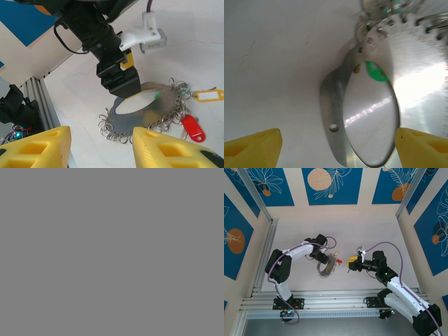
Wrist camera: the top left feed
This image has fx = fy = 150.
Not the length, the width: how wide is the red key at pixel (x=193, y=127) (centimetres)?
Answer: Somewhere near 2.3 cm.
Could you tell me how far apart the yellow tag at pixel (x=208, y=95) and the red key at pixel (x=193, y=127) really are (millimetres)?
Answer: My estimate is 73 mm.
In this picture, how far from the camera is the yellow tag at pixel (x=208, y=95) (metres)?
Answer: 0.279 m, roughly.
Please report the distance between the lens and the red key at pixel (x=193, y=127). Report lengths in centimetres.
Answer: Approximately 25.2 cm.
